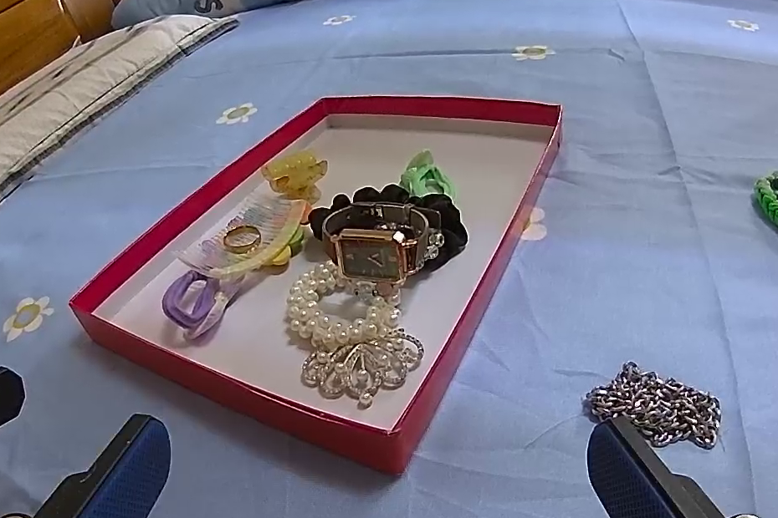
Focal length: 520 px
(1) Trimming the image from the top edge downward, which of the silver brooch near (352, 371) or the watch stays visible longer?
Solution: the silver brooch
(2) Sorting the watch and the silver brooch by pixel row counted from the top, smallest first, which ends up first in the list: the watch or the silver brooch?
Solution: the watch
